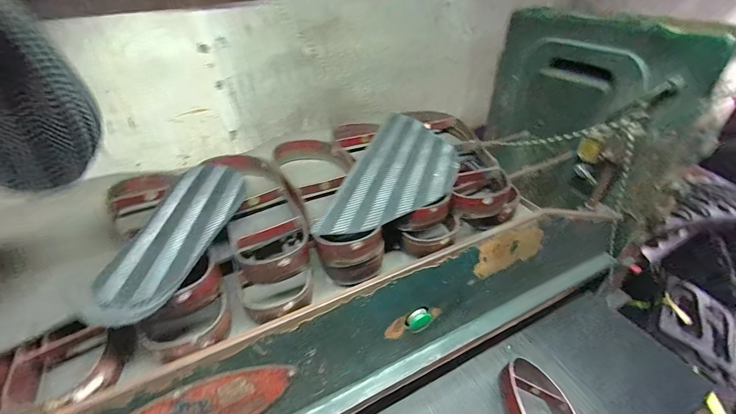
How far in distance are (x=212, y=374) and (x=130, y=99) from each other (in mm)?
1287

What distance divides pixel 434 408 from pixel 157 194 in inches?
22.58

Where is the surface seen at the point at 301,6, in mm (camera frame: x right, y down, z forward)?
(-258, -780, 1282)

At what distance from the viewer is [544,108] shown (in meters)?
0.754

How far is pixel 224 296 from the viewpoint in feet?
1.251

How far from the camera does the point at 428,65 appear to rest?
1.757 meters

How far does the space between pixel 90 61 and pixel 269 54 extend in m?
0.604

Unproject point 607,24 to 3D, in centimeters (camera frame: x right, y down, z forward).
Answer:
(49.5, -37.7, 68.3)

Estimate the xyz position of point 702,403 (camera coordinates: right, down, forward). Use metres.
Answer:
(0.578, 0.341, 0.572)

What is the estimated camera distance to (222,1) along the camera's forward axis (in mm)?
1143

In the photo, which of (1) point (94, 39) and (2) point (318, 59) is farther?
(2) point (318, 59)

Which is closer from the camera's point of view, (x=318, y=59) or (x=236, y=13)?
(x=236, y=13)

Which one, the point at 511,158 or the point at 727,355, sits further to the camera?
the point at 727,355

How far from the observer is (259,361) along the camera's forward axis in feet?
1.290

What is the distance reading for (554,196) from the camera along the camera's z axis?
31.16 inches

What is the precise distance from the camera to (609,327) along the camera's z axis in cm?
67.7

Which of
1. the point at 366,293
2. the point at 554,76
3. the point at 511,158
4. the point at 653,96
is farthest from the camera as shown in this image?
the point at 511,158

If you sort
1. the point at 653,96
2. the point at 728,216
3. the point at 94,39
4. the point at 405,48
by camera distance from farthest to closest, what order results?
the point at 405,48, the point at 728,216, the point at 94,39, the point at 653,96

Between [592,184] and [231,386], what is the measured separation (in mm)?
738

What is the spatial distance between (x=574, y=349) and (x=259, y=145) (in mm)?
1433

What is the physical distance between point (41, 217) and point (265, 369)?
17.41 inches

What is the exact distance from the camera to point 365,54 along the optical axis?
155.6cm

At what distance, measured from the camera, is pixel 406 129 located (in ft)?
2.012
